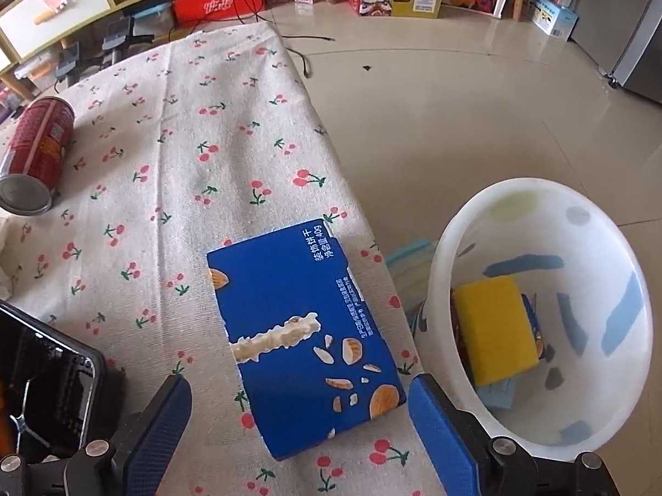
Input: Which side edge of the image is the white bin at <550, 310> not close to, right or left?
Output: left
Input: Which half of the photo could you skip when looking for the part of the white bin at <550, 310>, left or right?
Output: left
